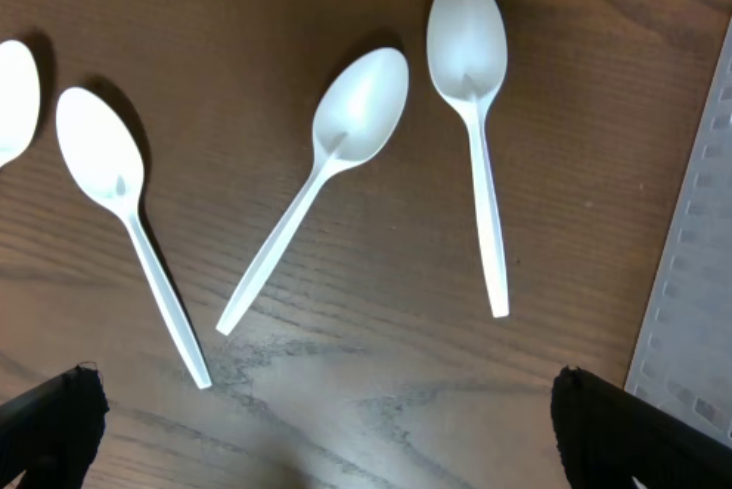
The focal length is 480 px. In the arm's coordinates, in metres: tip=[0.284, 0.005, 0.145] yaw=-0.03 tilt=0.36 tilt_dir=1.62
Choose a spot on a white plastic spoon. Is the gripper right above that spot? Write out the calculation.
White plastic spoon: pixel (359, 111)
Spot straight below the gripper: (329, 261)
Offset right in the picture ≈ 0.014 m
Offset up in the picture ≈ 0.075 m
Picture right, in the arm's axes = (cos(yaw), sin(yaw)) = (cos(-0.03), sin(-0.03)) = (1.000, -0.030)
Picture up, in the arm's axes = (-sin(yaw), cos(yaw)) = (0.030, 1.000)
Move = offset right · picture right + offset up · picture up = 0.014 · (1.000, -0.030) + 0.075 · (0.030, 1.000) = (0.016, 0.075) m
Target = tip + move = (0.284, 0.005) + (0.016, 0.075) = (0.300, 0.080) m
Length of the move = √(0.016² + 0.075²) = 0.077 m
Lined up (within 0.02 m)? 0.077 ≥ 0.02, so no
